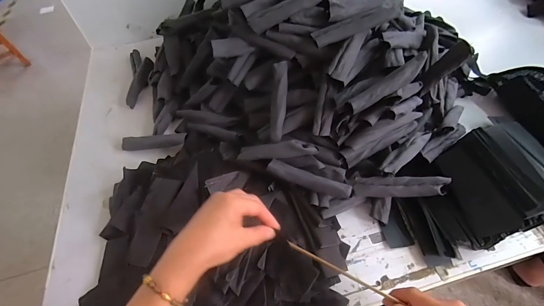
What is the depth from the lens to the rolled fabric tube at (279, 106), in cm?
52.1
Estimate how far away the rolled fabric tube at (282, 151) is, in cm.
50.9
